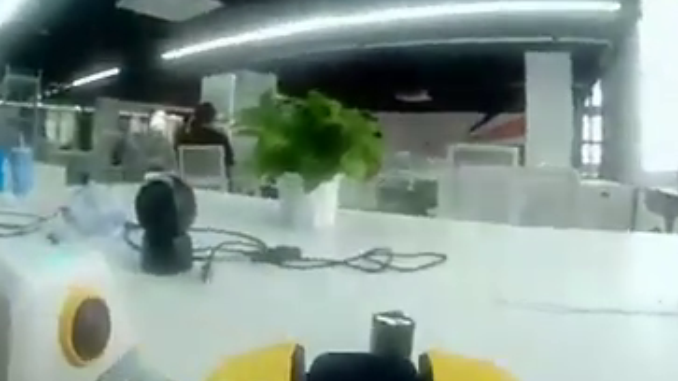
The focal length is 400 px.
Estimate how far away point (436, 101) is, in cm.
510.2
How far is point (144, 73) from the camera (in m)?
4.802
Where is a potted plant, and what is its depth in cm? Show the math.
Location: (314, 141)
Endpoints: (266, 179), (367, 115)
Apparent size = √((367 - 266)² + (179 - 115)²) = 120 px
Physical size ≈ 27.7 cm
Distance = focal length × physical size / apparent size = 400 × 27.7 / 120 = 92.3 cm
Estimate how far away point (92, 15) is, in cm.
376.2
